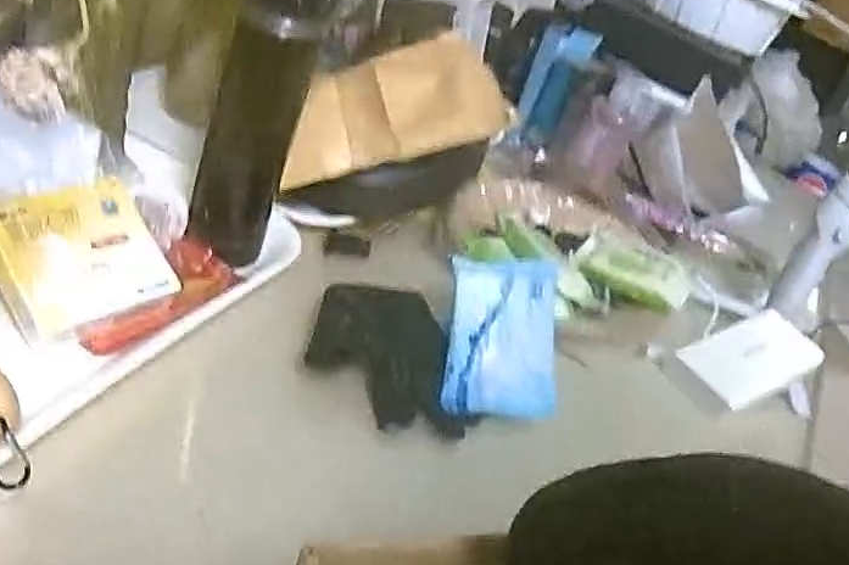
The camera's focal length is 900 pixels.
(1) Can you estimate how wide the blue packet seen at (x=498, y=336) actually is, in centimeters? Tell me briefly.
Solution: The blue packet seen at (x=498, y=336): about 7.3 cm.
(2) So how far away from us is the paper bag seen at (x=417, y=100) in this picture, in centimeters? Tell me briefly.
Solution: 71.1 cm, roughly.
